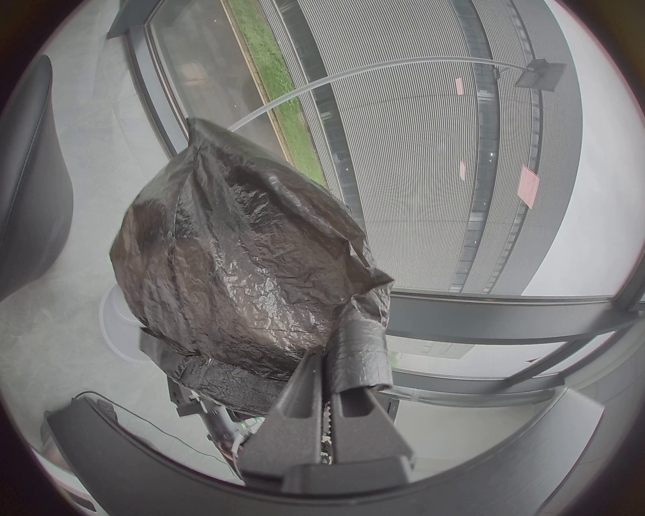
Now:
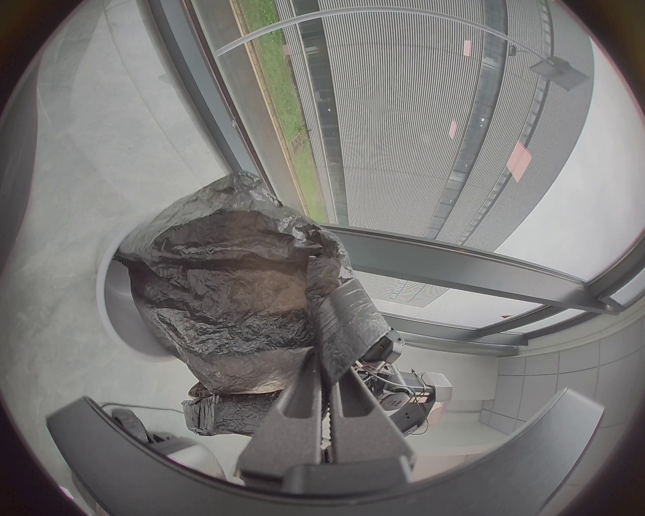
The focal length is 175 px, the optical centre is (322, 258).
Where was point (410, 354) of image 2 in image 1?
[432, 413]
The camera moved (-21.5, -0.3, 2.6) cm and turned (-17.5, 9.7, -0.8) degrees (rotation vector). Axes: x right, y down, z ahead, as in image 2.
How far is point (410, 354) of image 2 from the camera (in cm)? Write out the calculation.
Match in image 1: (432, 413)
Lens distortion: too large to triangulate
Estimated depth: about 198.5 cm
